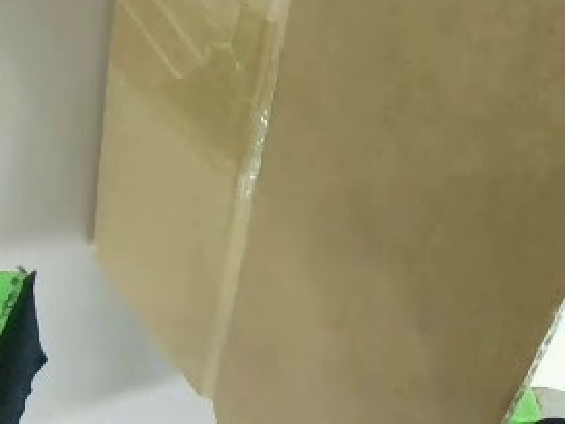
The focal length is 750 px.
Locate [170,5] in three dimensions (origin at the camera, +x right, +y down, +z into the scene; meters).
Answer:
(-0.036, -0.068, 0.238)

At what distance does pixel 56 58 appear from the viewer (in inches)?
10.97

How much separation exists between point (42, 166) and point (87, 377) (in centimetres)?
14.3

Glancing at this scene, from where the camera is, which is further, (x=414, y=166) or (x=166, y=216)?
(x=166, y=216)

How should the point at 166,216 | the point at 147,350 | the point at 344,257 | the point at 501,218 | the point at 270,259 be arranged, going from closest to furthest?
the point at 501,218 → the point at 344,257 → the point at 270,259 → the point at 166,216 → the point at 147,350

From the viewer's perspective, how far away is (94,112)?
30.3 cm

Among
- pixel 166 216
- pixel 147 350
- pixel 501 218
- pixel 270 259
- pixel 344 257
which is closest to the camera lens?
pixel 501 218

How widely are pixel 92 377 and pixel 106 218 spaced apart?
120mm

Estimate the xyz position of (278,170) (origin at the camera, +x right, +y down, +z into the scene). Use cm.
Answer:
(-0.1, -1.1, 19.7)

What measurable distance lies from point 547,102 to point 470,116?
19 mm

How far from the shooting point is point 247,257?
221mm

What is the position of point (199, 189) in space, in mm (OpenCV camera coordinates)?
(-27, -7, 243)

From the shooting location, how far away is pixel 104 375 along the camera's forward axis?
0.399 metres

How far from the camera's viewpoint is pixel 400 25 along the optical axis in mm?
146

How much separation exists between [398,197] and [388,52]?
0.030 m

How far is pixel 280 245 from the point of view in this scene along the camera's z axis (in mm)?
203

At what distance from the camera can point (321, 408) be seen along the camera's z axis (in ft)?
0.635

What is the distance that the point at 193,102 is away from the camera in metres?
0.237

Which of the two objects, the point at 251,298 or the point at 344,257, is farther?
the point at 251,298

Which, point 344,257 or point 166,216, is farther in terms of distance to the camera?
point 166,216

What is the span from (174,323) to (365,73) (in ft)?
0.498

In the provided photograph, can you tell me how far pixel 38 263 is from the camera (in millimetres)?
329

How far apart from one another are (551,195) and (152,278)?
19.6 centimetres
